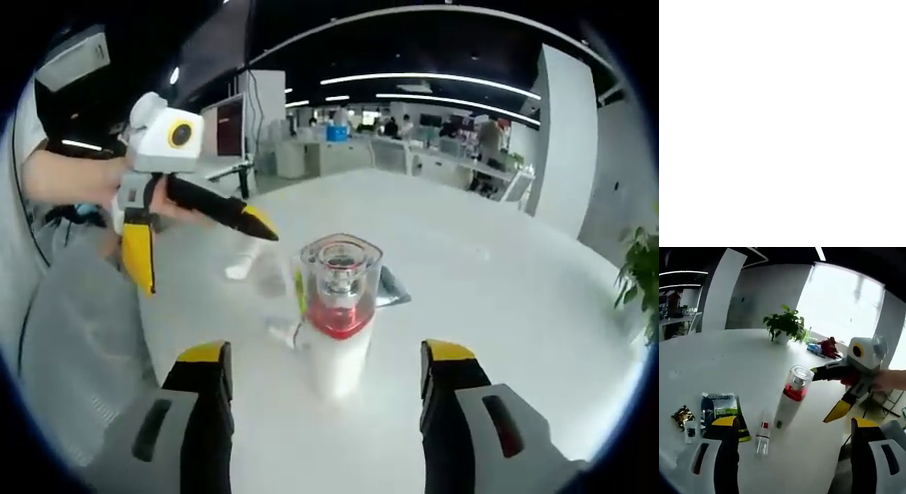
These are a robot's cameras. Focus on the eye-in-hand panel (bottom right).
farther target (pixel 805,372, pixel 753,387): pixel 753,387
distance camera to the white table at 705,360: 419 millimetres
pixel 789,368 farther than pixel 818,444 by: 345 millimetres
less depth (pixel 862,435 vs pixel 838,413): pixel 862,435
Distance (pixel 789,368, the white table at 705,360): 429 millimetres
camera-to-pixel 775,319 distance: 865 millimetres
direct distance pixel 753,387–pixel 818,444: 272 millimetres
